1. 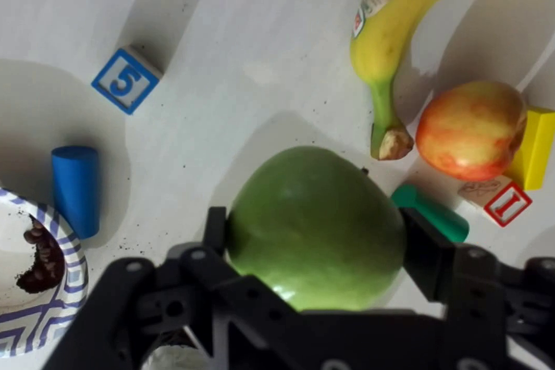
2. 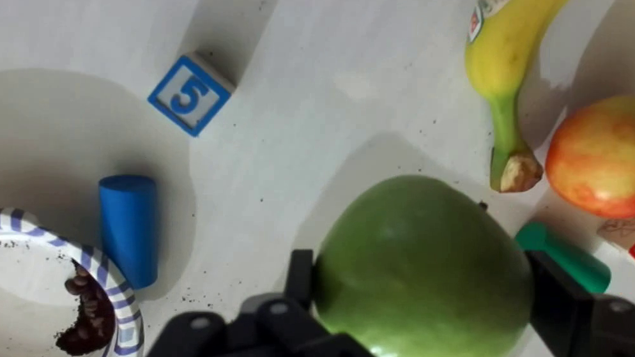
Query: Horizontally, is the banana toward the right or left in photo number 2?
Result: right
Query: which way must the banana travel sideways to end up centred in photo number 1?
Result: left
